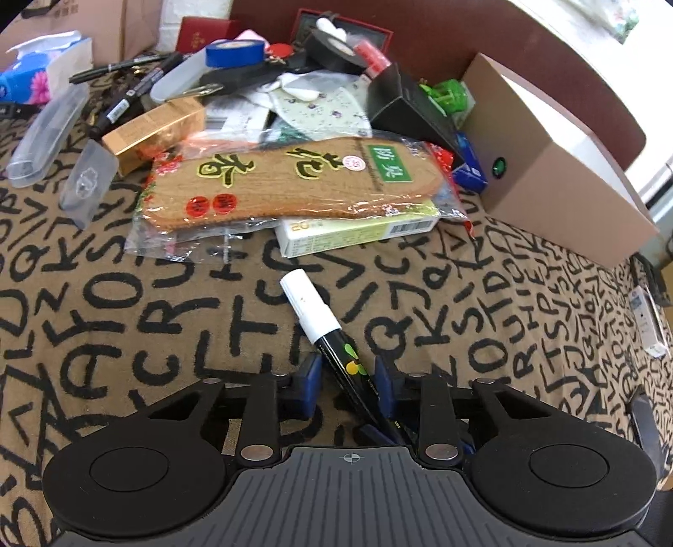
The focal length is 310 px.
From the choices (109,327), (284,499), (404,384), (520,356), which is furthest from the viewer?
(520,356)

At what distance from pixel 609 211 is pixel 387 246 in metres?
0.30

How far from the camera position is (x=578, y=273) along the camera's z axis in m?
0.34

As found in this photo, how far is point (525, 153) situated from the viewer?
259 mm

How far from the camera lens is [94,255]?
14.9cm

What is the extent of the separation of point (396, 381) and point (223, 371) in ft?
0.29

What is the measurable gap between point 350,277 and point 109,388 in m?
0.16

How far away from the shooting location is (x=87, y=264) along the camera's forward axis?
0.474 feet

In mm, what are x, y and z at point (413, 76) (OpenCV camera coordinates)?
(100, -331, 409)

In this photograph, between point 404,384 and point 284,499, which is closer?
point 284,499

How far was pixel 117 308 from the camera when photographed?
0.14m

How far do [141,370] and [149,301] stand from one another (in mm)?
41

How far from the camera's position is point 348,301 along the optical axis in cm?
19.3

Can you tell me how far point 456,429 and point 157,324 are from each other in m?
0.15

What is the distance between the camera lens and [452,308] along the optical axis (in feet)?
0.72

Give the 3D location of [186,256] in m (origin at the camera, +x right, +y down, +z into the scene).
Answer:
(-0.099, -0.018, 0.171)

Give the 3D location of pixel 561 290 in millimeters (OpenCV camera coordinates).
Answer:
(238, 4, 296)

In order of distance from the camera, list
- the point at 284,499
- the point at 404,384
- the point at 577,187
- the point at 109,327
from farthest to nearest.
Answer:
the point at 577,187 → the point at 109,327 → the point at 404,384 → the point at 284,499

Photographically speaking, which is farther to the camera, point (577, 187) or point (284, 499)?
point (577, 187)

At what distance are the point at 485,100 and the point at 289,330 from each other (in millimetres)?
377

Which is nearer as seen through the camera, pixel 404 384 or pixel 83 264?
pixel 404 384

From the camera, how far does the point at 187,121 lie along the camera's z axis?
0.19 m

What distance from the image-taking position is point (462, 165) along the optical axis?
0.29m
